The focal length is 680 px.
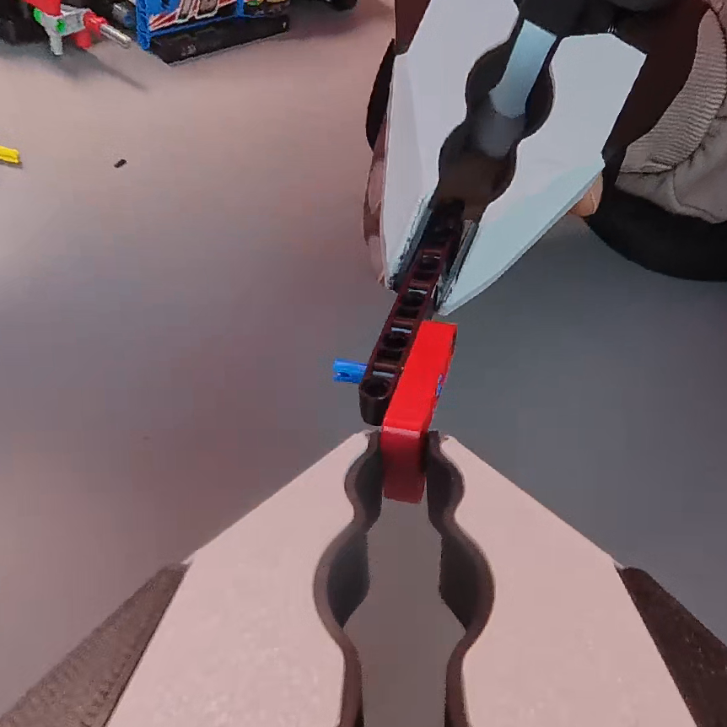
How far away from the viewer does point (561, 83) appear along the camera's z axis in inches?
8.38

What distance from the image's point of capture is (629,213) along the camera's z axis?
360 millimetres

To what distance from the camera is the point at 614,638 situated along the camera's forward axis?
77 mm

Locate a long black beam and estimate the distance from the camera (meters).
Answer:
(404, 322), 0.160 meters

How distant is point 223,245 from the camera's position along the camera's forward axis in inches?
11.28

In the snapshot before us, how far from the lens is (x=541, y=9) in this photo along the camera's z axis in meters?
0.237

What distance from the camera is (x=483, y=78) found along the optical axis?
0.222m

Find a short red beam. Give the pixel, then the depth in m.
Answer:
(410, 395), 0.141 m

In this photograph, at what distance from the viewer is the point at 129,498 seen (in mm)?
192

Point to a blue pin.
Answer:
(345, 368)
